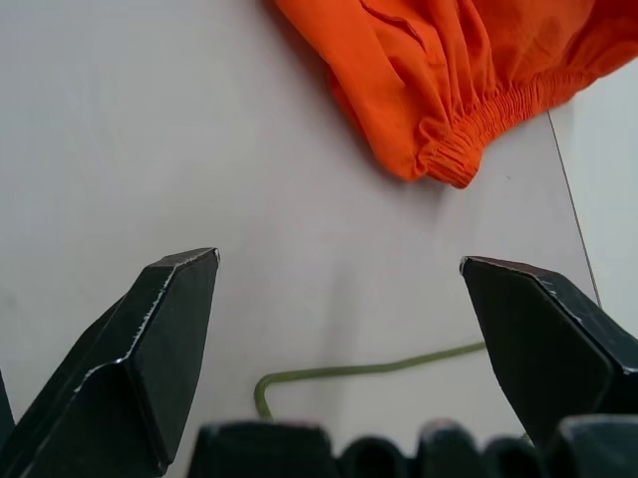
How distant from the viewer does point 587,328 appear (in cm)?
6.1

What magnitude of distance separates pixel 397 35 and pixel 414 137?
0.047m

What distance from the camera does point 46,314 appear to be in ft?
0.417

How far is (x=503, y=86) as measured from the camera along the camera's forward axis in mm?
228

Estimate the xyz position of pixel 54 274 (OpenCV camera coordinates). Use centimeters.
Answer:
(-8.8, 1.2, 13.2)

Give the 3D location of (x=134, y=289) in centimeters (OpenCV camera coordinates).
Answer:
(-3.1, 0.9, 6.8)

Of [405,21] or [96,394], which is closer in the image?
[96,394]

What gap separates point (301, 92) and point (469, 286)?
128mm

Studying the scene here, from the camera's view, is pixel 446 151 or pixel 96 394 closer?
pixel 96 394

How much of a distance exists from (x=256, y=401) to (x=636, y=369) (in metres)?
0.122

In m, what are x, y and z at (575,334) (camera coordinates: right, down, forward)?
(0.041, 0.015, 0.062)

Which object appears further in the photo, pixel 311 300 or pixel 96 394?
pixel 311 300

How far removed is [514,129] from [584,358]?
0.792 feet

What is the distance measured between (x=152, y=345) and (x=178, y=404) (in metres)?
0.017

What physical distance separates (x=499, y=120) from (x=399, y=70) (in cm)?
8.6

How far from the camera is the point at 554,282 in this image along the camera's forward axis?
0.232ft

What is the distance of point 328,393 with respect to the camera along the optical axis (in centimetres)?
16.4

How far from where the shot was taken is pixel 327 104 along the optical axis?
0.194m

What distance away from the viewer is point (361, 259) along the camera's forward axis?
0.187 metres

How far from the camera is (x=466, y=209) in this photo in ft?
0.744

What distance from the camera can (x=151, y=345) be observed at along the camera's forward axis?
6.1 centimetres
